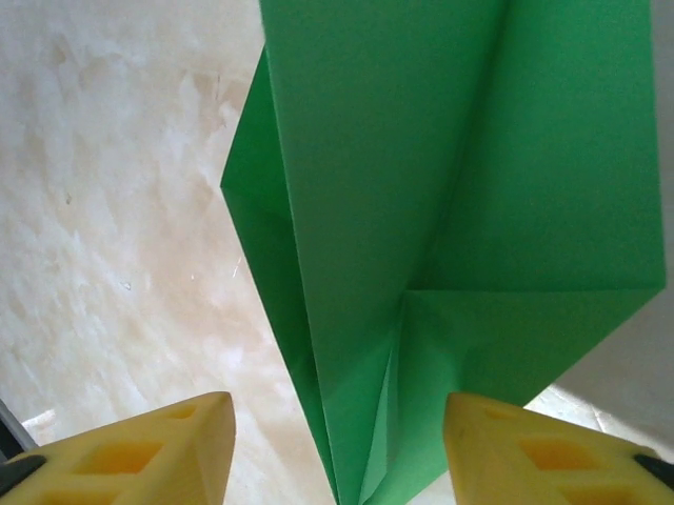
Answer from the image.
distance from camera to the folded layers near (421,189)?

9.0 centimeters.

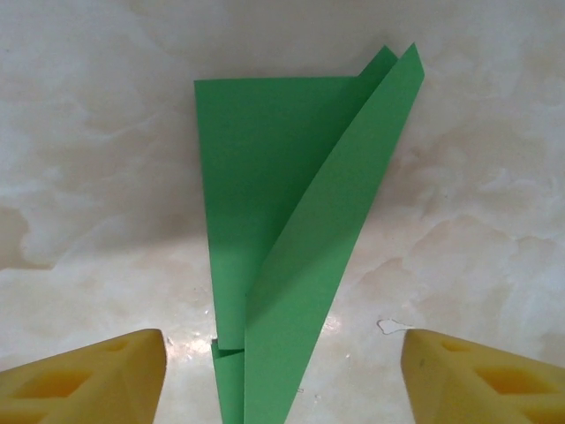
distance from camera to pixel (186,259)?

13.2 centimeters.

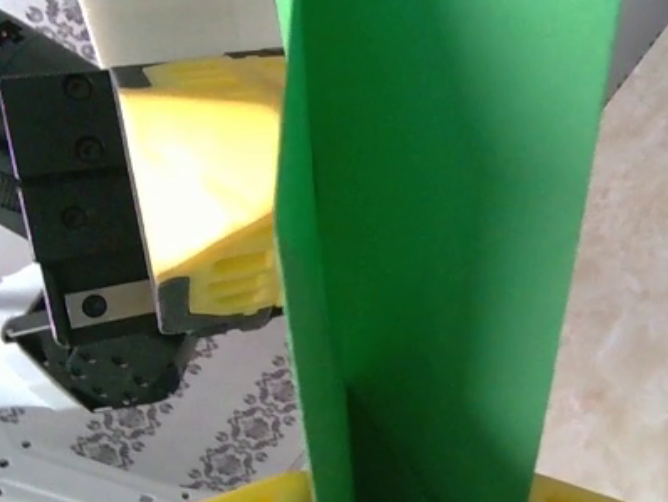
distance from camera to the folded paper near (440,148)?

6.5 centimeters.

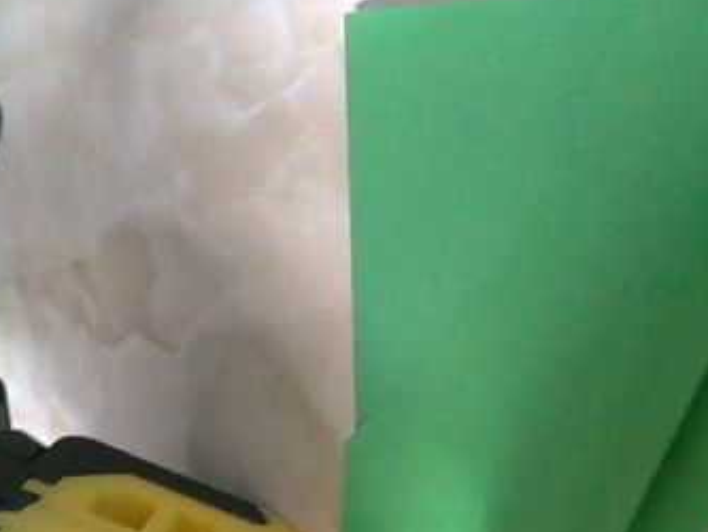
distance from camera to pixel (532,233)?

9.9 centimeters.

